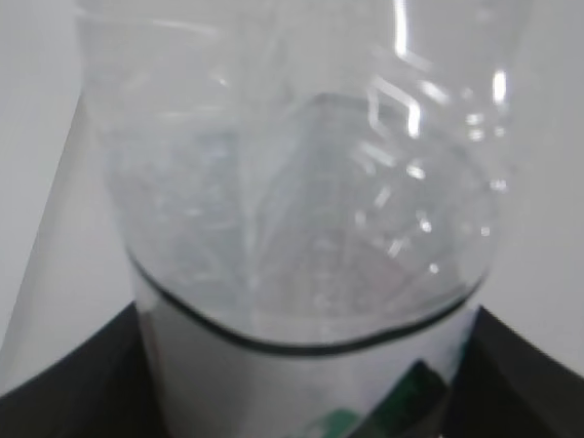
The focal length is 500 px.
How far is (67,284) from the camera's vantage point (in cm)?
38.2

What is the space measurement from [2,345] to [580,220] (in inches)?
16.04

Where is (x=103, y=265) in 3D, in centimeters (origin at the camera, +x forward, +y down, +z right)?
(37.7, 3.4, -13.8)

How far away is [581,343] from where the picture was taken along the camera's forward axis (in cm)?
27.5

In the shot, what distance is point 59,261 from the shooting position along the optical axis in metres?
0.387

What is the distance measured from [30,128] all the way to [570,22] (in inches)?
16.24

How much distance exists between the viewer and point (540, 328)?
0.932 feet

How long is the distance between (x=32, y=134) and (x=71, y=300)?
15.2cm

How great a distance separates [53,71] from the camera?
0.452 metres

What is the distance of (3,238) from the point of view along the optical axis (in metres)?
0.415

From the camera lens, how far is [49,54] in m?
0.444

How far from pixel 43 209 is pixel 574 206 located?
15.71 inches

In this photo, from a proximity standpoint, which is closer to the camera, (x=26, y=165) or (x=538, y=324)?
(x=538, y=324)

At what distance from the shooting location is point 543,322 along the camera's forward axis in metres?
0.283

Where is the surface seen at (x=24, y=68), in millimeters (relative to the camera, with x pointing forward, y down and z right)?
(417, -124, -220)

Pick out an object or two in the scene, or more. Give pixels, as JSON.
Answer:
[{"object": "bottle", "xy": [292, 169]}]

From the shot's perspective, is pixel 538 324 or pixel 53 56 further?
pixel 53 56
